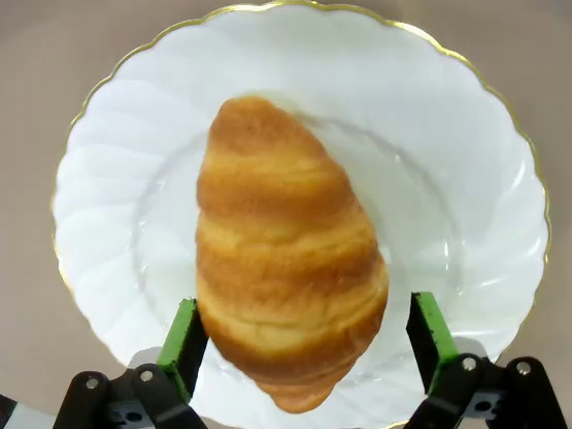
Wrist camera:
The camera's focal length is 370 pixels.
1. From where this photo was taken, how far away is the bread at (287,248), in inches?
4.2
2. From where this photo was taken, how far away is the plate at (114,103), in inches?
4.8
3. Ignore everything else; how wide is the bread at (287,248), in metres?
0.062
